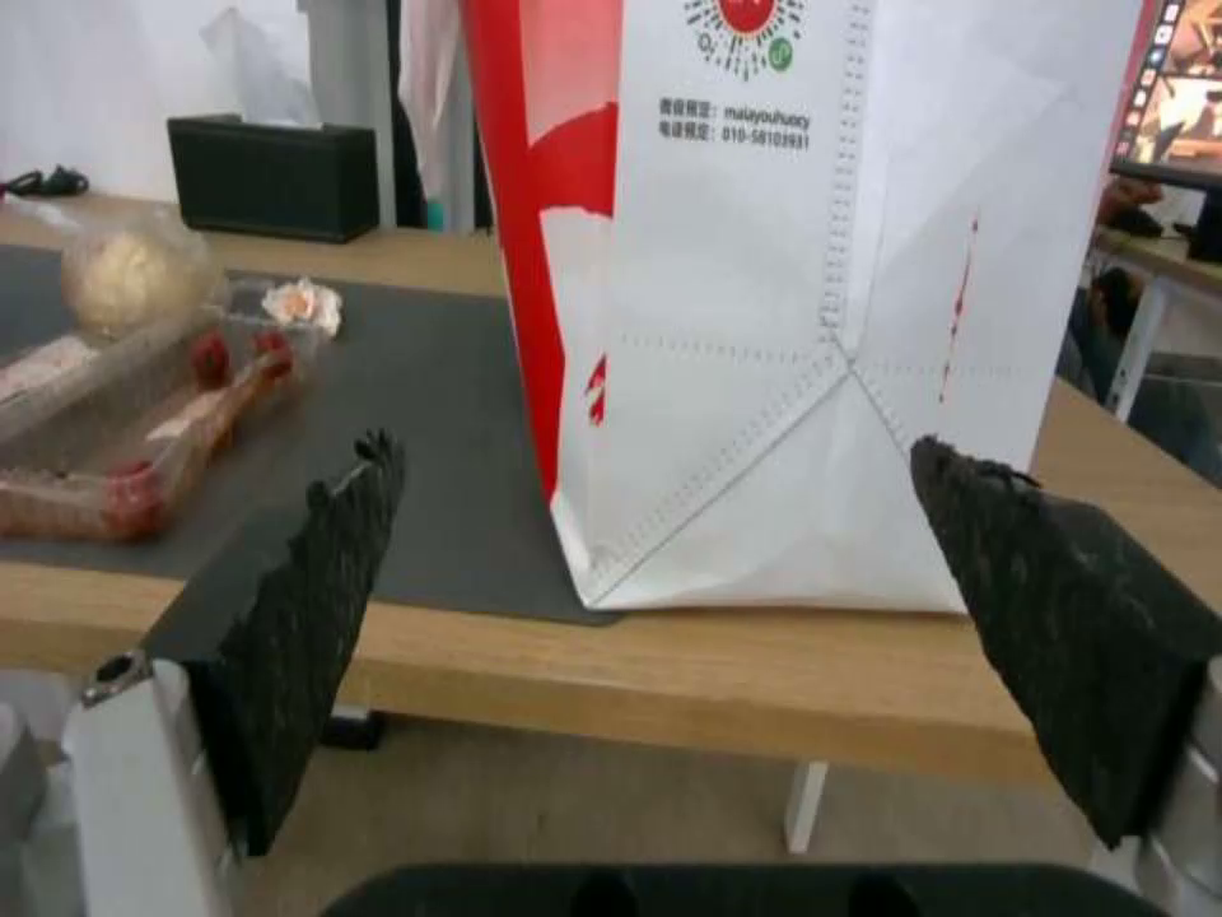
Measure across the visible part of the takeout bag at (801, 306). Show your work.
Actual size ≈ 24.1 cm
Edges: (511, 306), (1069, 306)
Size in pixels = 1069 - 511 = 558 px
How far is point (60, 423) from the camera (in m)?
0.349
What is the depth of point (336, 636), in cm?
9.4
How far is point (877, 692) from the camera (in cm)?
26.6
